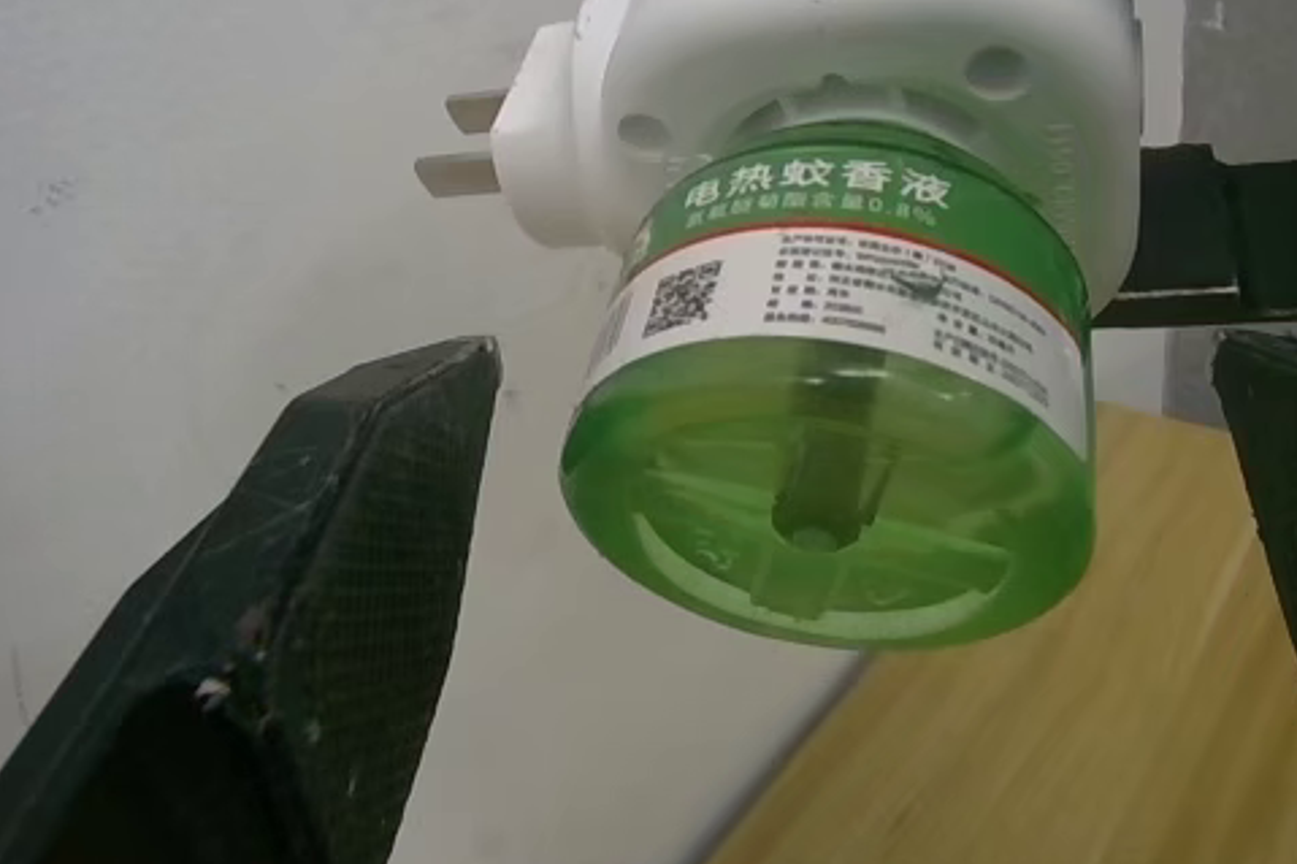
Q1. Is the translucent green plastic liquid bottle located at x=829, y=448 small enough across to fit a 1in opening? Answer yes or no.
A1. no

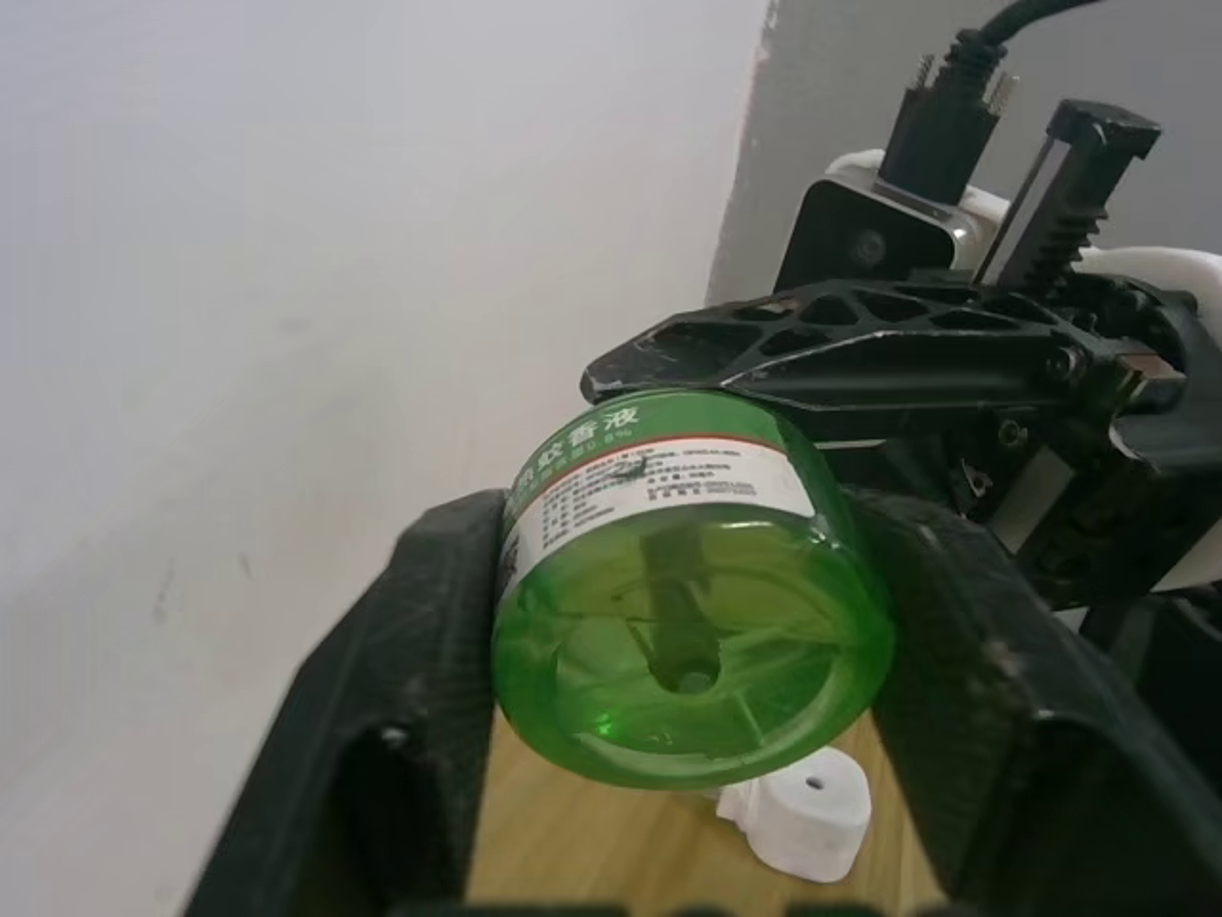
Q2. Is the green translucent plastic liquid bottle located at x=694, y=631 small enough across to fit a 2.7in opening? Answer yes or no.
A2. yes

